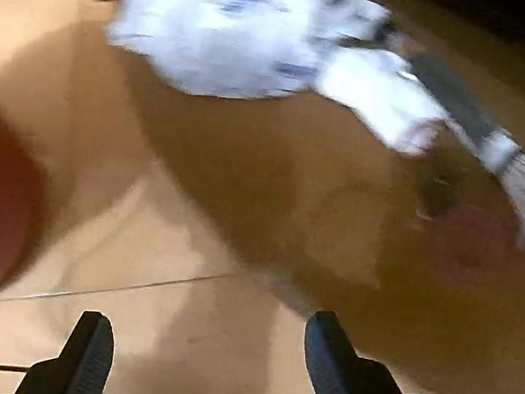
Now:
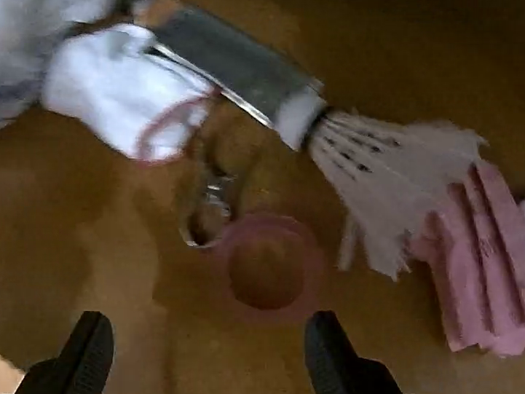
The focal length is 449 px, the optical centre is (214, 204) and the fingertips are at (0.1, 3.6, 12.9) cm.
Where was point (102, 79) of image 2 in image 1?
[373, 85]
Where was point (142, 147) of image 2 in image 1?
[400, 142]
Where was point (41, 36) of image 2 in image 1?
[320, 37]
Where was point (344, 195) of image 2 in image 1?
[519, 208]
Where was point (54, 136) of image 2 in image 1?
[319, 114]
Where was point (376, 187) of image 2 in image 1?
out of view
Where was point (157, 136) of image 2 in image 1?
[411, 138]
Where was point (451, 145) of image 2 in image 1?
out of view
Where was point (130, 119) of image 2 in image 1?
[395, 120]
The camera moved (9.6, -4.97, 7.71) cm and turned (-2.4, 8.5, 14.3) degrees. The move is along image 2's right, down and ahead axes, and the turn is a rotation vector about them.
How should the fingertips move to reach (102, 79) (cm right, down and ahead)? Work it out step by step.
In image 1: (373, 85)
Lens distortion: too large to triangulate
Depth ≈ 21.4 cm
Right of the camera ≈ -5.6 cm
Down from the camera ≈ -6.3 cm
Offset = (right, down, depth) − fingertips = (-5.6, -6.3, 21.4) − (0.1, 3.6, 12.9) = (-5.7, -9.9, 8.5) cm
Would the fingertips close on that exact spot? no
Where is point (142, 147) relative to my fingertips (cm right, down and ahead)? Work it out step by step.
In image 1: (400, 142)
Lens distortion: too large to triangulate
Depth ≈ 21.0 cm
Right of the camera = (x − centre x) × depth / focal length = (142 − 214) × 21.0 / 449 = -3.4 cm
Down from the camera = (y − centre y) × depth / focal length = (147 − 204) × 21.0 / 449 = -2.7 cm
Offset = (right, down, depth) − fingertips = (-3.4, -2.7, 21.0) − (0.1, 3.6, 12.9) = (-3.5, -6.3, 8.1) cm
Would the fingertips close on that exact spot? no
